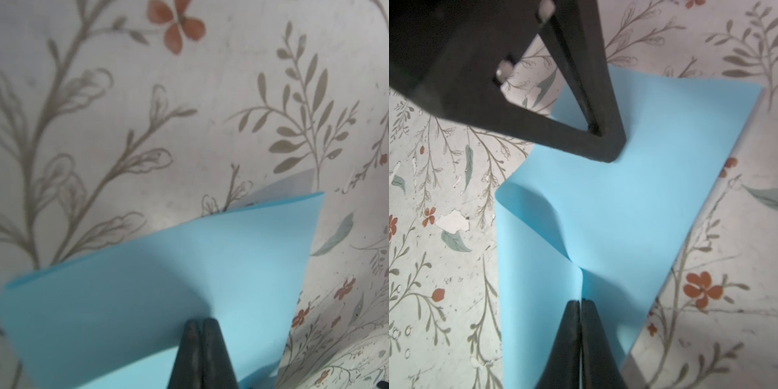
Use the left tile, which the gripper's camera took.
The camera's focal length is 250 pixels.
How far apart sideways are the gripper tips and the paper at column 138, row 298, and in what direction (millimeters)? Estimate: 19 millimeters to the left.
